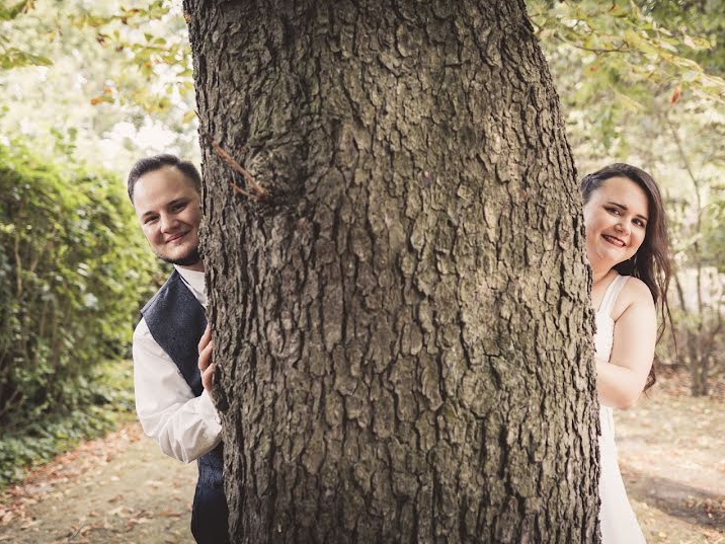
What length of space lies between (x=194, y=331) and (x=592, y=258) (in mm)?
1733

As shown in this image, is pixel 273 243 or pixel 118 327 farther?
pixel 118 327

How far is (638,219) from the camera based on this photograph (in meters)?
2.45

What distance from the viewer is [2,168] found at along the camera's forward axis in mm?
5176

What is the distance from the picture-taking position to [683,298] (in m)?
8.78

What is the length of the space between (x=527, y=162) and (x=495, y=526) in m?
0.86

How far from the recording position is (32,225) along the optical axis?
571 cm

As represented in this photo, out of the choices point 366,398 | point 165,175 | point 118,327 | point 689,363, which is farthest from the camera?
point 689,363

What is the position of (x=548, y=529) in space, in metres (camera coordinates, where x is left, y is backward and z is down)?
(-0.45, -1.35, 0.63)

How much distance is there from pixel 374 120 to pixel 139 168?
147cm

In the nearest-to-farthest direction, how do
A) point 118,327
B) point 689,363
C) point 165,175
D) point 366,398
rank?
point 366,398
point 165,175
point 118,327
point 689,363

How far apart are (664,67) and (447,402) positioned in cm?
500

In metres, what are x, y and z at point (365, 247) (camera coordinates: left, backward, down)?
(-0.01, -1.24, -0.06)

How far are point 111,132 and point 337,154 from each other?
3076 centimetres

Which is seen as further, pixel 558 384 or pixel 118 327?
pixel 118 327

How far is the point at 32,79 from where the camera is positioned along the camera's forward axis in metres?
19.1

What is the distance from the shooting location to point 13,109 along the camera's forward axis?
1448 cm

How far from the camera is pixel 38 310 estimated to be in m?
6.00

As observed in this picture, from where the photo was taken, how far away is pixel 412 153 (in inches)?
49.1

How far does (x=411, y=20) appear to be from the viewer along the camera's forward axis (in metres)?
1.27

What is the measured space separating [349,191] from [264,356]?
17.5 inches

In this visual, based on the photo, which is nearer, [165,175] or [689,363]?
[165,175]

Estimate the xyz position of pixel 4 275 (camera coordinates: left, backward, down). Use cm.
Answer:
(342, -533, 3)
